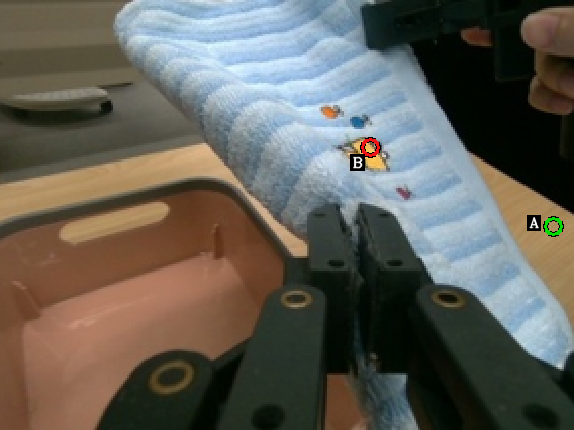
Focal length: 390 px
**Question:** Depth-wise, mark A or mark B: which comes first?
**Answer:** Mark B

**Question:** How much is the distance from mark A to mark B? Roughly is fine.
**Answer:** 414 mm

